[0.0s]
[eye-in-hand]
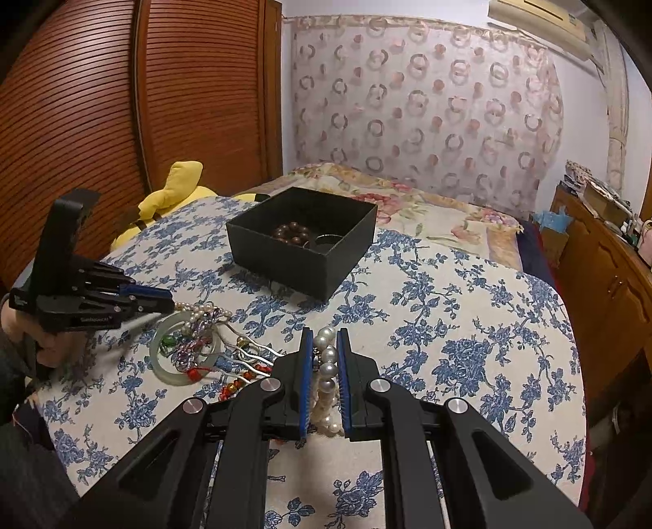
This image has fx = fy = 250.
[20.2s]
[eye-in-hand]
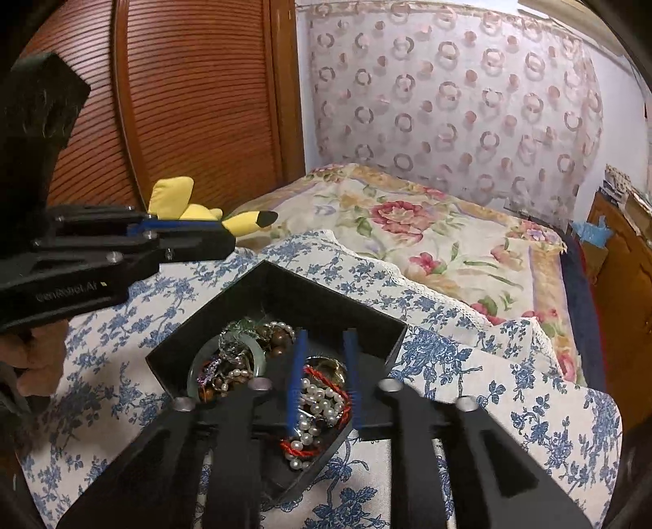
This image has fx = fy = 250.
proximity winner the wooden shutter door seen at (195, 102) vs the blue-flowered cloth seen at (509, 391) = blue-flowered cloth
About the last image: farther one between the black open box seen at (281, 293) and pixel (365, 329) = black open box seen at (281, 293)
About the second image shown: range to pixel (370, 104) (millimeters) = 1572
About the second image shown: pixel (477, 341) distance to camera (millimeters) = 422
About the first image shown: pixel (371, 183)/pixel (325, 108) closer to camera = pixel (371, 183)
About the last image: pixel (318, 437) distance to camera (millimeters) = 133
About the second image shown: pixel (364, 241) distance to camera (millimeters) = 807
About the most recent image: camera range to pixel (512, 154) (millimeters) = 1226
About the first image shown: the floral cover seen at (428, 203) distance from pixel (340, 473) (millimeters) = 1257
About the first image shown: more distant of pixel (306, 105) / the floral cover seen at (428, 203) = pixel (306, 105)
